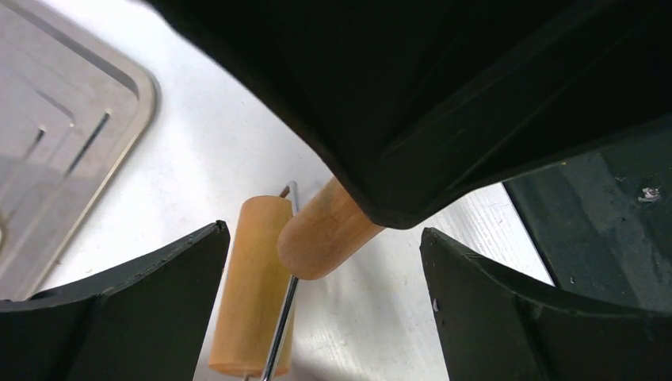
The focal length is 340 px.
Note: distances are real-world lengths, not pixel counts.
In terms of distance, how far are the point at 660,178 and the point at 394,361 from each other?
0.21m

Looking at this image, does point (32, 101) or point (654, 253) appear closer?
point (654, 253)

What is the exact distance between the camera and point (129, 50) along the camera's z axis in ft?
0.95

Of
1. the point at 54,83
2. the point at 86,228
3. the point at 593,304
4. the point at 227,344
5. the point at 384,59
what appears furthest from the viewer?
the point at 54,83

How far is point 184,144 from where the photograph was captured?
0.27m

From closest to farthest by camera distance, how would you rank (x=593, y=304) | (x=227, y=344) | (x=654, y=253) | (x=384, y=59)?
(x=384, y=59) < (x=593, y=304) < (x=227, y=344) < (x=654, y=253)

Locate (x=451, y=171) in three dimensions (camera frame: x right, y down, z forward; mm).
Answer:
(24, -5, 70)

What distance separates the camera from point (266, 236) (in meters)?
0.19

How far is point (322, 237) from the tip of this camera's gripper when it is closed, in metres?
0.03

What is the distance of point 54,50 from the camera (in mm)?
299

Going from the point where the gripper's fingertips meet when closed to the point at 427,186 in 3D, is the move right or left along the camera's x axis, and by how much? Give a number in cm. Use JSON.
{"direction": "right", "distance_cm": 2.5}

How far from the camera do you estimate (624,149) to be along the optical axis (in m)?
0.22

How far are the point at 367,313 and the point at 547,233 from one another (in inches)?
5.19

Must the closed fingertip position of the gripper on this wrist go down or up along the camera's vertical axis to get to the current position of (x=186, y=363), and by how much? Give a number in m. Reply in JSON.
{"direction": "down", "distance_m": 0.038}

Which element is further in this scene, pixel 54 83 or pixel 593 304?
pixel 54 83

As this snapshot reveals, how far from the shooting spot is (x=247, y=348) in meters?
0.16

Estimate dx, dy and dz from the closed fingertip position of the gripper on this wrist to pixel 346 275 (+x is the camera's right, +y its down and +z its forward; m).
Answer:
(0.014, 0.039, 0.092)

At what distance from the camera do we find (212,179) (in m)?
0.26

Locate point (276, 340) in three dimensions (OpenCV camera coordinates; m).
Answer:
(-0.027, 0.068, 0.159)

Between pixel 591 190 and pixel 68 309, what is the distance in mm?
275

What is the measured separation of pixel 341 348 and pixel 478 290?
6.67 inches

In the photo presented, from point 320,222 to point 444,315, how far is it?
5.3 cm

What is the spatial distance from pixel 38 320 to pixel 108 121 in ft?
0.91

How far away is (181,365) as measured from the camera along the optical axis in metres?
0.11

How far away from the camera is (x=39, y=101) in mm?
295

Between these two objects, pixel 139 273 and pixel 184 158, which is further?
pixel 184 158

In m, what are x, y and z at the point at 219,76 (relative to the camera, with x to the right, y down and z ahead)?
(-0.092, -0.095, 0.275)
